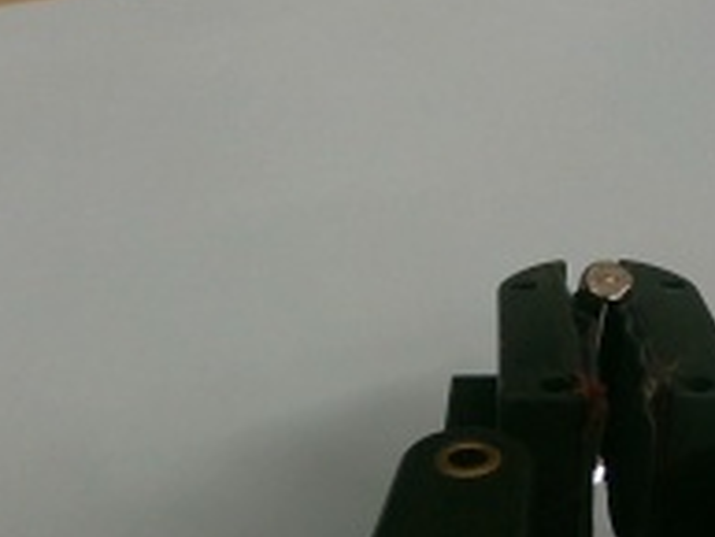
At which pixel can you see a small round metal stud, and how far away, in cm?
[609, 279], 10.3 centimetres
